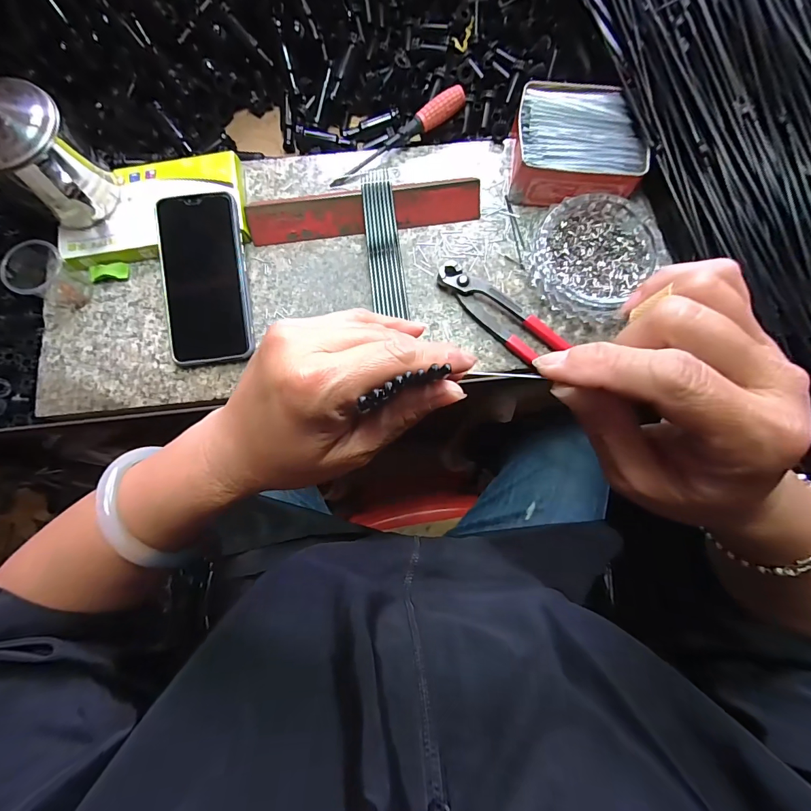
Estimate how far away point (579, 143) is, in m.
0.360
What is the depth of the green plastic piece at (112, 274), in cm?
37.5
